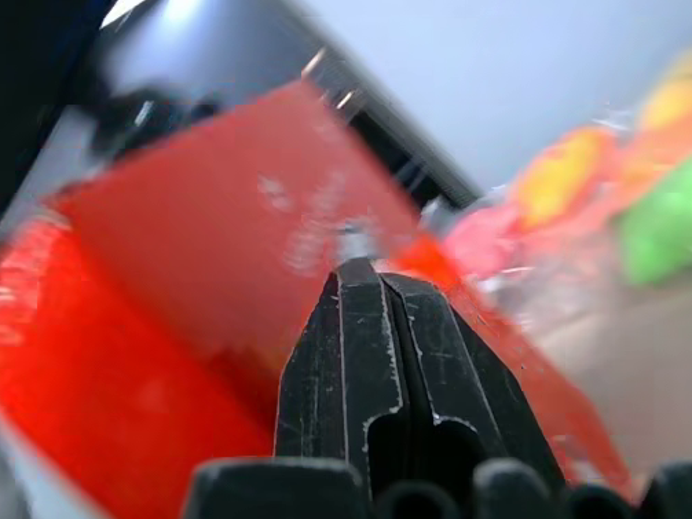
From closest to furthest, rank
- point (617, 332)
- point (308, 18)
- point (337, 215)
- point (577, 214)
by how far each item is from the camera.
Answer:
point (337, 215) → point (617, 332) → point (577, 214) → point (308, 18)

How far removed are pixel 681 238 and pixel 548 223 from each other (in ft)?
0.55

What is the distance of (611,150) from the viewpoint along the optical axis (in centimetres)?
46.1

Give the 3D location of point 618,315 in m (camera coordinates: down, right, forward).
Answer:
(0.034, 0.166, 0.332)

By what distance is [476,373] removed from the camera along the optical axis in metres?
0.07

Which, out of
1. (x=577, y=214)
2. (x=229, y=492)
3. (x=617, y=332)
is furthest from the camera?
(x=577, y=214)

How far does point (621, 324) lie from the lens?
32.5cm

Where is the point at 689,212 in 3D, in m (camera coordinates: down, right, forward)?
(-0.025, 0.185, 0.292)

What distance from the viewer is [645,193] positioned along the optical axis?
1.089 ft

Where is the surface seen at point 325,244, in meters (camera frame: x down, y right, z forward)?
(-0.004, -0.006, 0.148)

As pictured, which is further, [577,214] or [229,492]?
[577,214]

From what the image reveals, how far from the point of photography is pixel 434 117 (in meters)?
0.85

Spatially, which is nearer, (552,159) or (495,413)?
(495,413)

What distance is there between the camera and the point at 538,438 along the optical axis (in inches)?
2.49

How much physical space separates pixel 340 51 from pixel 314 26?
0.06 m

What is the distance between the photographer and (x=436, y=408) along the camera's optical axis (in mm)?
63

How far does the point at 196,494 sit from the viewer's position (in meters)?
0.05

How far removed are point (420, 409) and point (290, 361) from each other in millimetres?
19

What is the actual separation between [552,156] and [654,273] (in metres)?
0.20

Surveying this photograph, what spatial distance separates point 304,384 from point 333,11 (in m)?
0.86

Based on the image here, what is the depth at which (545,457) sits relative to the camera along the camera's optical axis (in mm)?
63

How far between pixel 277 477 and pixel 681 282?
31.7cm

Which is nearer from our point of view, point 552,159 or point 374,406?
point 374,406
